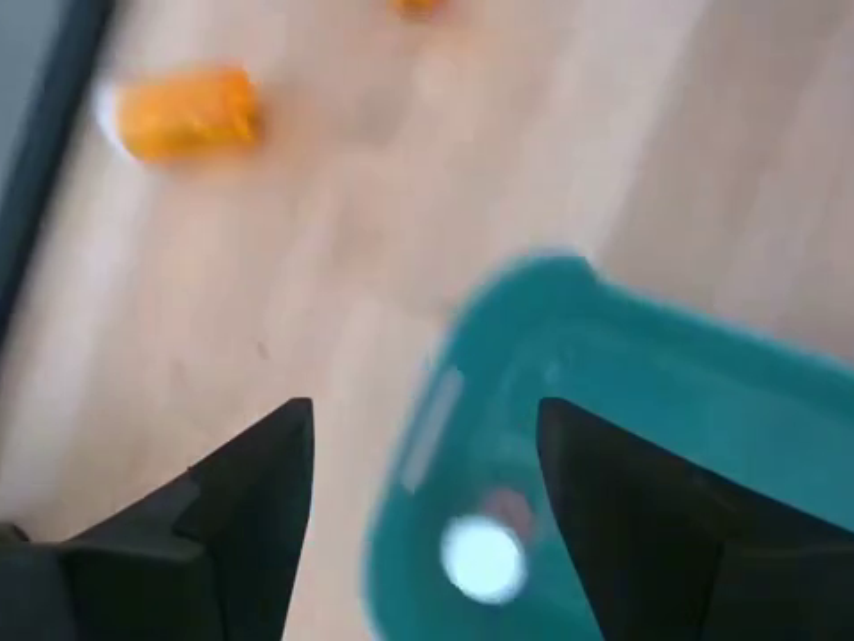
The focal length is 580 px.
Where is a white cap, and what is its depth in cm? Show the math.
Pixel: (484, 554)
Edges: (484, 517), (484, 602)
Apparent size = 602 - 517 = 85 px
Physical size ~ 2.7 cm
Depth = focal length * physical size / apparent size = 580 * 2.7 / 85 = 18.4 cm
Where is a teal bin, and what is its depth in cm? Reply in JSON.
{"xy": [796, 426], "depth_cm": 21.4}
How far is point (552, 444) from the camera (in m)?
0.10
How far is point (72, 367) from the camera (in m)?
0.34
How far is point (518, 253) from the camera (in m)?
0.25
